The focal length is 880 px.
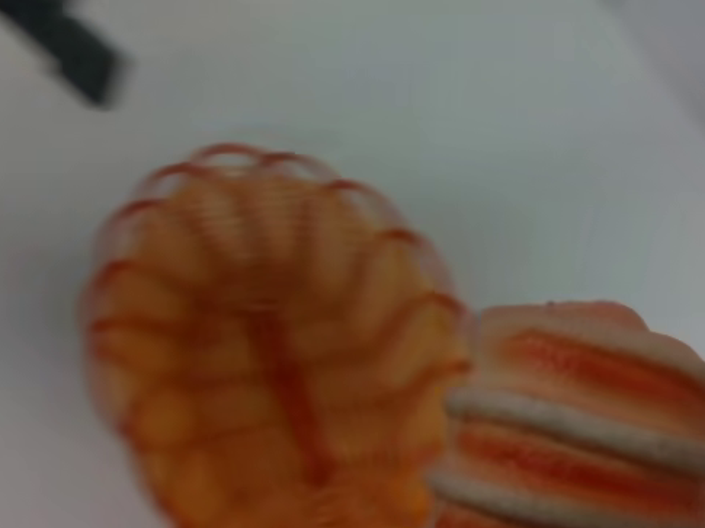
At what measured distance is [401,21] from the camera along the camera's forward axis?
0.459 metres

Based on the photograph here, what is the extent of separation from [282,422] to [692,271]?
0.199 m

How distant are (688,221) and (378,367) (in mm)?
170

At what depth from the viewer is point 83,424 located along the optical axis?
33.9 centimetres

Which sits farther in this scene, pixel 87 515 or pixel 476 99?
pixel 476 99

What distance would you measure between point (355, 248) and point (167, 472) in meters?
0.114

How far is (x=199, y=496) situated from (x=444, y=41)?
26.2cm

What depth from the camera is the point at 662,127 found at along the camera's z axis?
0.439 m

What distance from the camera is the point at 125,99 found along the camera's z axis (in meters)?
0.417

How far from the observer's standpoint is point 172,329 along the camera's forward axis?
1.112 ft

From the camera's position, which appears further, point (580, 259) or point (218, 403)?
point (580, 259)

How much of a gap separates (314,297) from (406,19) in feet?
0.587

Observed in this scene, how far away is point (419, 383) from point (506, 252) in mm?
84

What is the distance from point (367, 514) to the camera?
32.2 cm

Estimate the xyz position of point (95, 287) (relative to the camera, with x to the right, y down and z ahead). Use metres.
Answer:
(-0.105, 0.010, 0.360)

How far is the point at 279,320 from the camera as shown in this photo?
354 millimetres

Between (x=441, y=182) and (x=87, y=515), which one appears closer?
(x=87, y=515)

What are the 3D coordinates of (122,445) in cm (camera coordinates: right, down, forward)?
(-8.7, 6.9, 33.6)

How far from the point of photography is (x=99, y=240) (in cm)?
37.9

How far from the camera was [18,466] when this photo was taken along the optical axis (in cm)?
32.9

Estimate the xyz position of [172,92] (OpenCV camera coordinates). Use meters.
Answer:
(-0.086, -0.082, 0.423)
